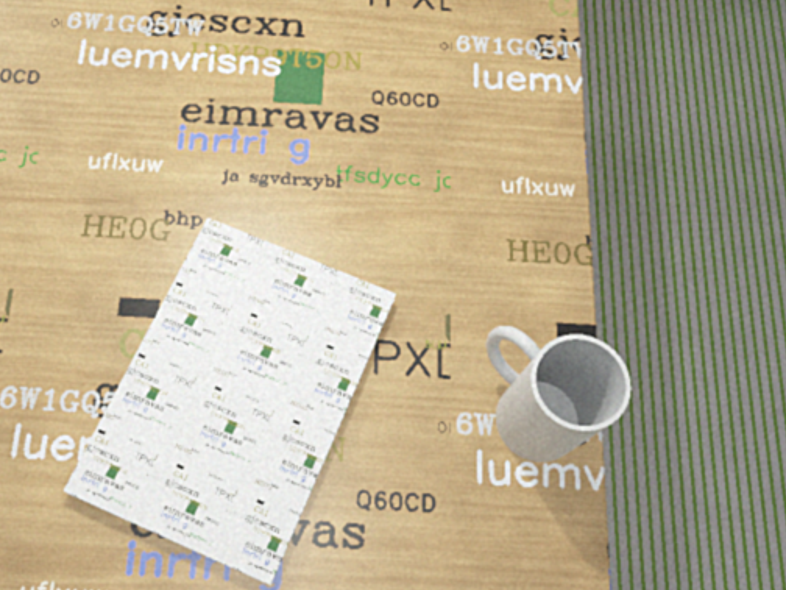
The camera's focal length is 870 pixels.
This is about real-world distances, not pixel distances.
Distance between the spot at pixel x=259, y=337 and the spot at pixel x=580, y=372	246 mm
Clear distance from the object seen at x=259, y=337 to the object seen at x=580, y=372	85 mm
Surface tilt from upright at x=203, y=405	90°
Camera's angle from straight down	23°
